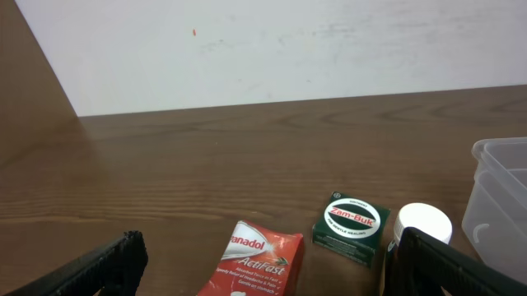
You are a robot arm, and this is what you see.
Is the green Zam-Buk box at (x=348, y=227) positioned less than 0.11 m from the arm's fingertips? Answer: No
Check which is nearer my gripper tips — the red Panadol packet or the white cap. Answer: The white cap
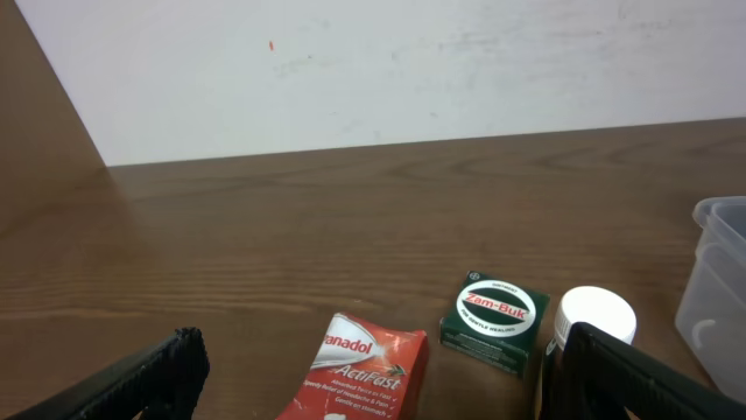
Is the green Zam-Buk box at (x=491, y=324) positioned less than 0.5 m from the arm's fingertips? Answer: Yes
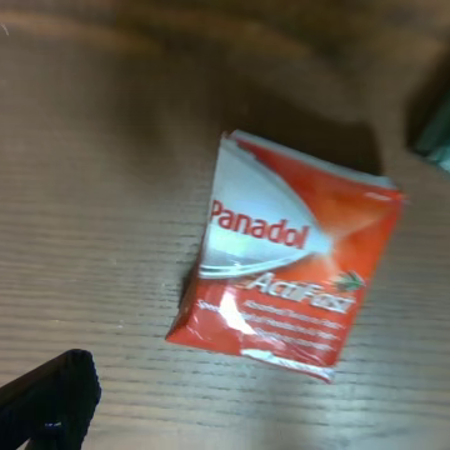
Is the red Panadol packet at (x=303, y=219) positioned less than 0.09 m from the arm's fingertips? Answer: Yes
